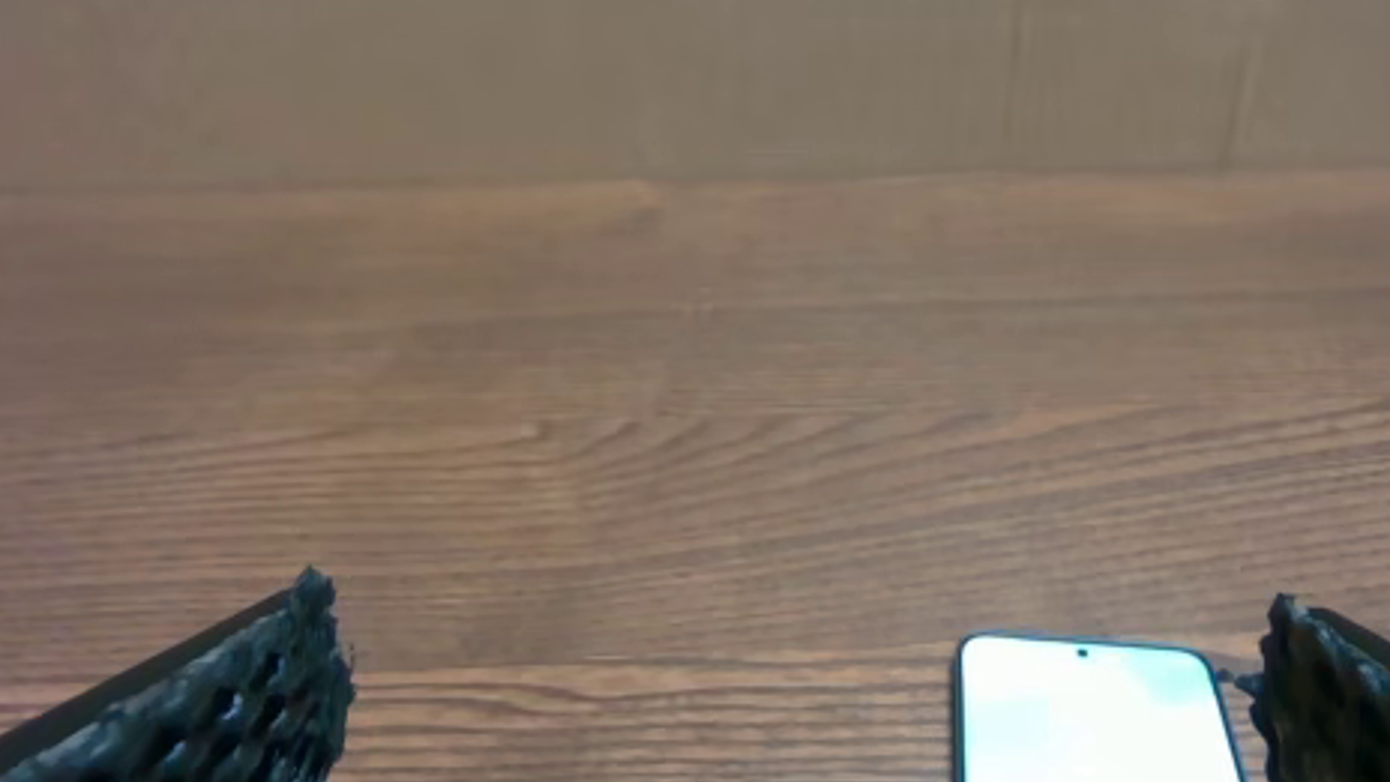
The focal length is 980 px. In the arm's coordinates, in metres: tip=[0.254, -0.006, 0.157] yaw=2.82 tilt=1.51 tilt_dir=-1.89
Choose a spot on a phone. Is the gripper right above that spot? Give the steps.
Phone: at (1103, 735)
Where the gripper would land: below the image
Gap right in the image ≈ 0.084 m
Gap up in the image ≈ 0.107 m
Image right, in the arm's axes = (cos(yaw), sin(yaw)) = (cos(2.82), sin(2.82)) = (-0.949, 0.316)
Image up, in the arm's axes = (-sin(yaw), cos(yaw)) = (-0.316, -0.949)
Move = gap right × image right + gap up × image up = 0.084 × (-0.949, 0.316) + 0.107 × (-0.316, -0.949) = (-0.114, -0.075) m
New position = tip + move = (0.254, -0.006) + (-0.114, -0.075) = (0.140, -0.081) m
Distance to move = √((-0.114)² + (-0.075)²) = 0.136 m
Lined up (within 0.02 m)? 0.136 ≥ 0.02, so no
